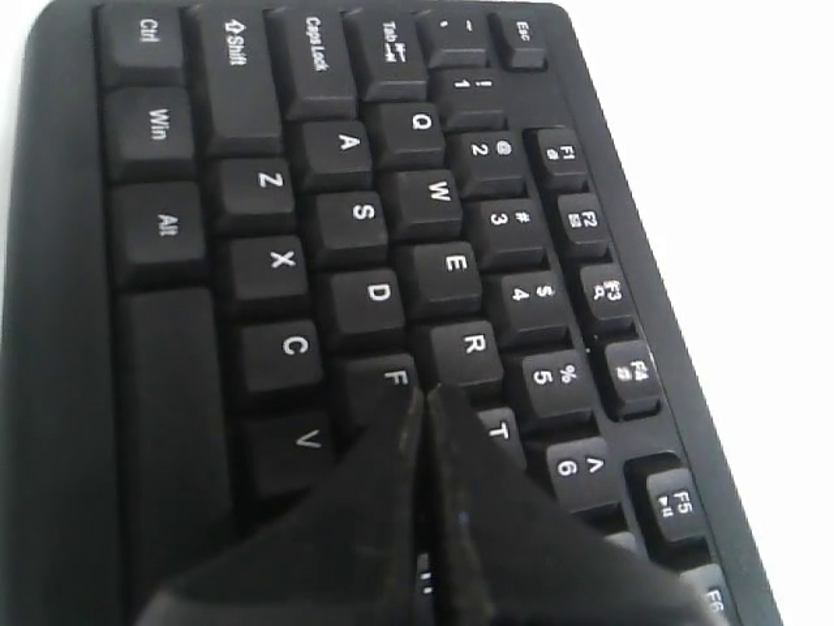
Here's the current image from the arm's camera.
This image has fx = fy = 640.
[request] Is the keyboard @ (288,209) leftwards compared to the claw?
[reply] yes
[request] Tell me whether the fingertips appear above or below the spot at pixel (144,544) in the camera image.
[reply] above
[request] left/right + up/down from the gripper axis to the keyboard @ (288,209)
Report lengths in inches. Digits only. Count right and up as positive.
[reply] -1.1, 1.6
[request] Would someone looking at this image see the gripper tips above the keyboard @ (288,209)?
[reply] no
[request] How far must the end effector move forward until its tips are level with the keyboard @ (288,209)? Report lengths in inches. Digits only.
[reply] 1.3
